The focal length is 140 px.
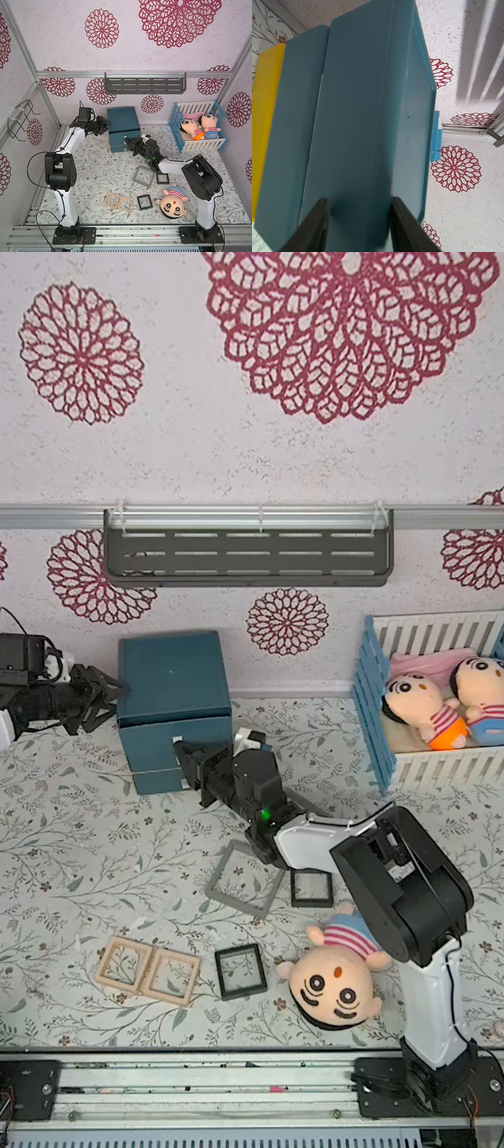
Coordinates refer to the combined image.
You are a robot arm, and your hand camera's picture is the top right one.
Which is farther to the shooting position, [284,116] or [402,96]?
[284,116]

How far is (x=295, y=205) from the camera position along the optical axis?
11.2 centimetres

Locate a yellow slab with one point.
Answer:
(258, 130)

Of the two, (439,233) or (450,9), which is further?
(439,233)

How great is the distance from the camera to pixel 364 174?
86mm

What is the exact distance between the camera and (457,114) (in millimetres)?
617

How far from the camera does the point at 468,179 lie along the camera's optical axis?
29.05 inches

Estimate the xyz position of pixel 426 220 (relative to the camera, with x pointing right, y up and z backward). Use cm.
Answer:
(24.5, -46.2, -76.7)

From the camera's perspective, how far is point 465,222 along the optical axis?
701 millimetres

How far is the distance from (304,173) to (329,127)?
0.045 metres

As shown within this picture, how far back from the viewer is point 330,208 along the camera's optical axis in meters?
0.094

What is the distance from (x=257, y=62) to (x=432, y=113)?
28.4 centimetres

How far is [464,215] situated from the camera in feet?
2.324

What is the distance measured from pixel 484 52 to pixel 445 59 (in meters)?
0.069

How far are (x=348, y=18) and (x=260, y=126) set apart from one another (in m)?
0.144

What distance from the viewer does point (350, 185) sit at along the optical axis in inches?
3.51

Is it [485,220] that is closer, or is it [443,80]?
[443,80]

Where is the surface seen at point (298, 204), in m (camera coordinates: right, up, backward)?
(-0.068, -0.062, -0.112)
